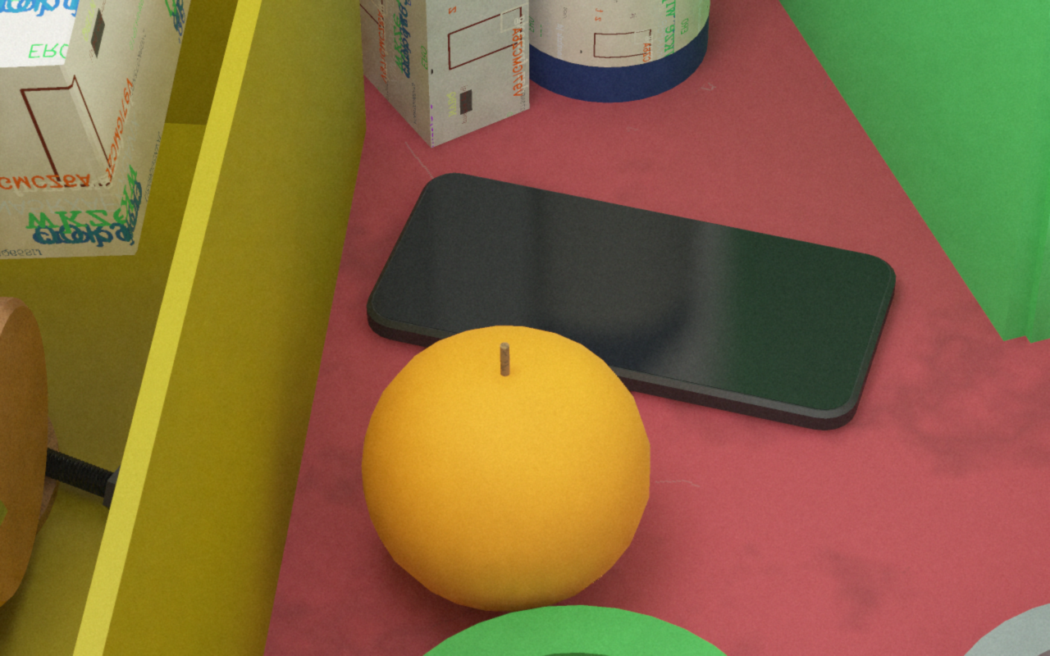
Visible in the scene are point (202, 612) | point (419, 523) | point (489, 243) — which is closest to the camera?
point (202, 612)

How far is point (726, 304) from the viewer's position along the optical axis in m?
0.937

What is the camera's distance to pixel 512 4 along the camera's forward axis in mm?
981

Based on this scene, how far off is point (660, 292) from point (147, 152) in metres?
0.197

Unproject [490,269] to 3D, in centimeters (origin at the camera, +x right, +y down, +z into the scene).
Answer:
(-1.1, -1.8, 94.9)

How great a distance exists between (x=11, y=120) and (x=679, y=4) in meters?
0.303

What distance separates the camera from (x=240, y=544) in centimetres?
80.0

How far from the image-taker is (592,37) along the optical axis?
0.999 meters

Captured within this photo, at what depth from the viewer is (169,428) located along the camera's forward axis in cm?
68.9

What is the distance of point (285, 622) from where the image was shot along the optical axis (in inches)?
33.81

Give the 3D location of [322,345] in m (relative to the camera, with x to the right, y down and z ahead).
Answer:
(-0.060, 0.005, 0.934)

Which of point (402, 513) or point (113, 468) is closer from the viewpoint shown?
point (402, 513)

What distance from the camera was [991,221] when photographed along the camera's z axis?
92.4cm

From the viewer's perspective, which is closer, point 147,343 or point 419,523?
point 419,523

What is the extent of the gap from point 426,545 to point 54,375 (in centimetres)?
15.7

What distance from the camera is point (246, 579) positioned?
0.812m

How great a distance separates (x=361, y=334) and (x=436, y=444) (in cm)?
12.9
